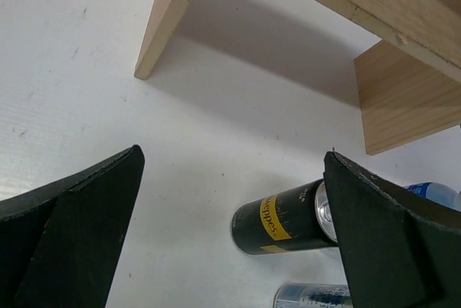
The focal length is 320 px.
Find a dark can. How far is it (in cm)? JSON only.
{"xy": [289, 221], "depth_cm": 27.4}
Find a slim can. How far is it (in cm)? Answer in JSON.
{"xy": [294, 297], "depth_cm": 33.4}
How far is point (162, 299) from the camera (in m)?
0.299
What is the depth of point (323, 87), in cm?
53.9
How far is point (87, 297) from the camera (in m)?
0.099
